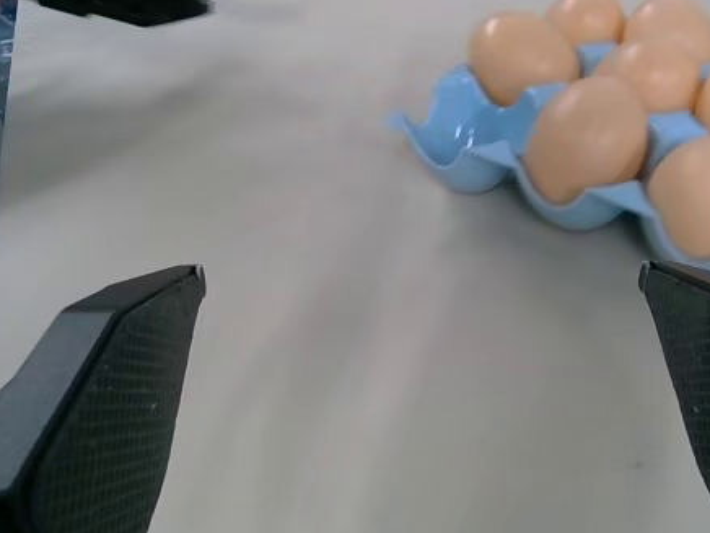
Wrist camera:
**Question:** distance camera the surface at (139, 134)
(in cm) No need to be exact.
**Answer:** 33 cm

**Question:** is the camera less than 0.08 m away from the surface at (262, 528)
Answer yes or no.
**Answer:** no

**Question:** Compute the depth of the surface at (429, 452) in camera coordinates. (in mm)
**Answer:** 183 mm

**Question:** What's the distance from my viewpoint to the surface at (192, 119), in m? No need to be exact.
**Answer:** 0.34 m

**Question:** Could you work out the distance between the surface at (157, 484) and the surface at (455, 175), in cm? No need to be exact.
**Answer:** 20 cm

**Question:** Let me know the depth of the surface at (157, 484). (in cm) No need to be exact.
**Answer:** 9 cm

